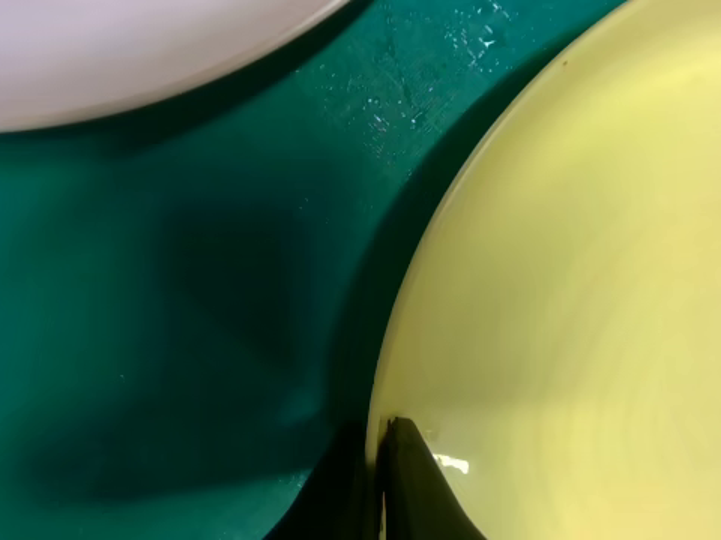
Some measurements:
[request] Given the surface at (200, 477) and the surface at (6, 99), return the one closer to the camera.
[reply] In the depth comparison of the surface at (200, 477) and the surface at (6, 99), the closer one is the surface at (6, 99).
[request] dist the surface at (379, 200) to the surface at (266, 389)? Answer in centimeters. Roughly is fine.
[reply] The surface at (379, 200) and the surface at (266, 389) are 4 cm apart.
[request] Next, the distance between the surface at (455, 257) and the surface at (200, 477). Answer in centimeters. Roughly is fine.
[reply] From the surface at (455, 257) to the surface at (200, 477) it is 7 cm.
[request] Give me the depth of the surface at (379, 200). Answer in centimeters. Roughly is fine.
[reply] The surface at (379, 200) sits 9 cm from the camera.
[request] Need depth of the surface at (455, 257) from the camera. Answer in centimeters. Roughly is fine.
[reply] The estimated depth of the surface at (455, 257) from the camera is 10 cm.
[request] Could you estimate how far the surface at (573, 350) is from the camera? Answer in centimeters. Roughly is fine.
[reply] From the lens, the surface at (573, 350) is about 10 cm away.
